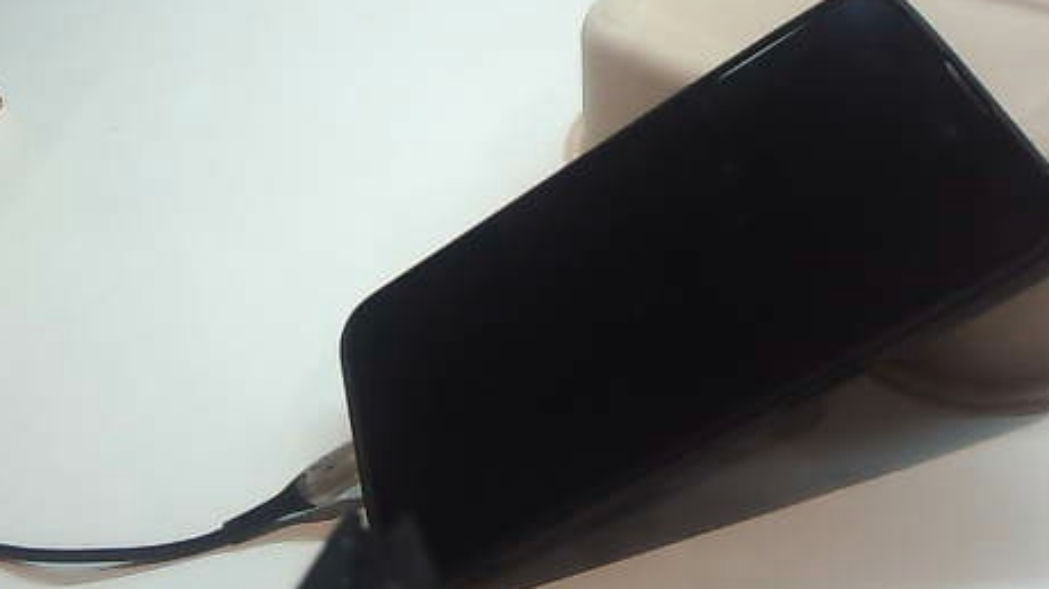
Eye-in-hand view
Operator: Which way should the wrist camera pan, right or left, to push the black phone out of the image soonest? Return JSON.
Robot: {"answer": "left"}
Operator: If the camera pans right, will the black phone drift toward the middle of the frame? Return JSON.
Robot: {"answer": "yes"}
